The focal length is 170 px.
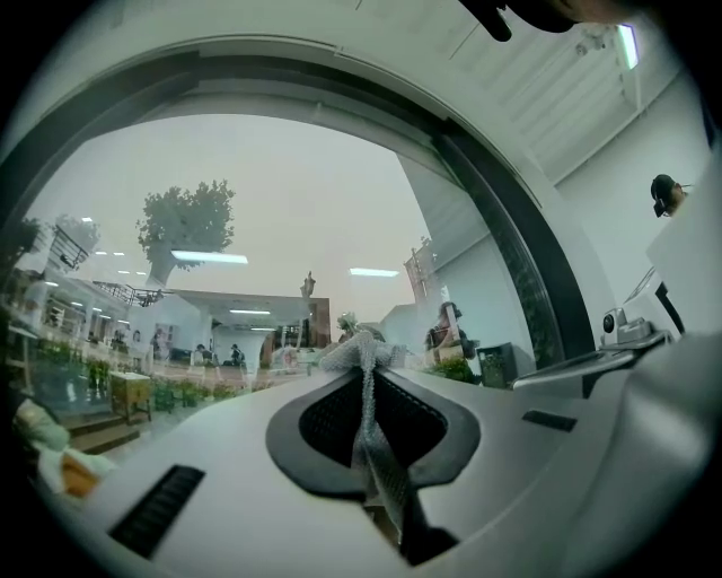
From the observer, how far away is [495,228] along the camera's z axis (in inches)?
25.26

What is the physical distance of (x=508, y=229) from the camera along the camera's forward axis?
58.6 cm

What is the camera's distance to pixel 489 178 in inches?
25.33

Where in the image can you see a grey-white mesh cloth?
[359,348]

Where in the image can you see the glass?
[282, 202]
